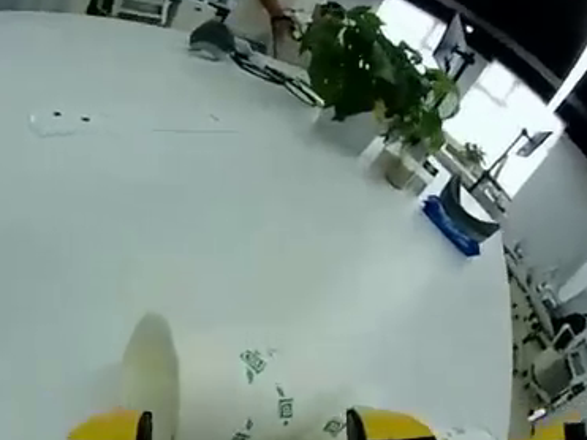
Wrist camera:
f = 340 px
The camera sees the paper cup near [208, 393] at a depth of 10.8 cm.
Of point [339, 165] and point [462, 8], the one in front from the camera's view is point [339, 165].
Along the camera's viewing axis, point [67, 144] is 25.4 cm out.
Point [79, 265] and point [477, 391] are 44.6 cm apart.
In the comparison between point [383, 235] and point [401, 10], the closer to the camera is point [383, 235].
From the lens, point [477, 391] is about 33.8 cm away.
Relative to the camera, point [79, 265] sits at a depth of 18.1 cm.
